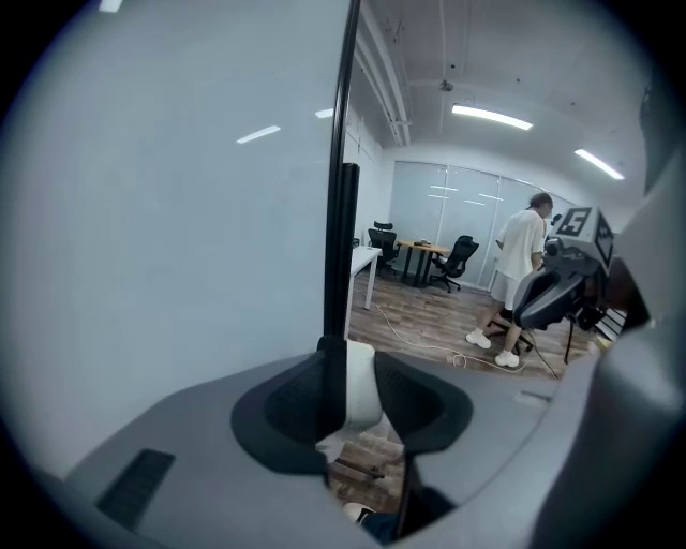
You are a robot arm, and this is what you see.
Work out how far pixel x=356, y=320 is from the camera's viewpoint.
A: 12 ft B: 6 ft
Answer:
B
Depth to pixel x=406, y=175, please.
A: 6 ft B: 10 ft C: 17 ft D: 4 ft
Answer:
B
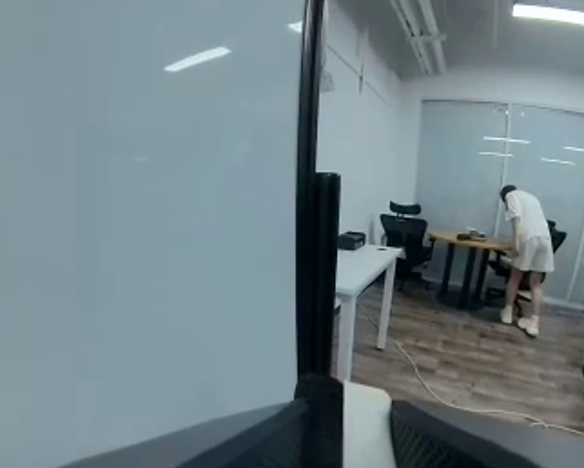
Work out how far pixel x=456, y=263 is from the camera's viewpoint.
A: 18 ft B: 33 ft C: 10 ft
Answer:
C
Depth to the person located at x=530, y=238, please.
A: 12 ft B: 3 ft C: 6 ft D: 2 ft
Answer:
C
